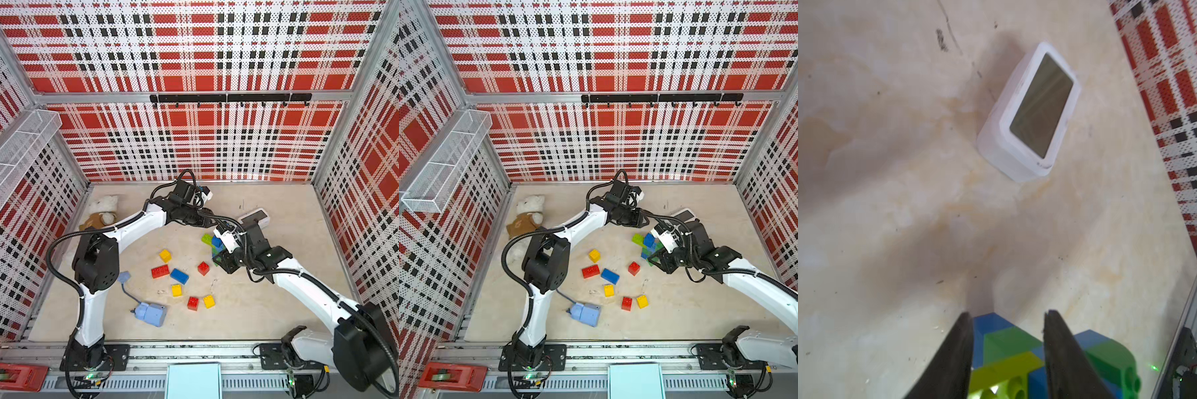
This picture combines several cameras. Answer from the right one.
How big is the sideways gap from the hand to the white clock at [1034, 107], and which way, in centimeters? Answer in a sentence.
Laterally, the white clock at [1034, 107] lies away from the gripper tips by 2.7 cm right.

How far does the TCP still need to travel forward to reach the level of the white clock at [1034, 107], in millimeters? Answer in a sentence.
The forward distance from the fingertips along the approach axis to the white clock at [1034, 107] is 176 mm.

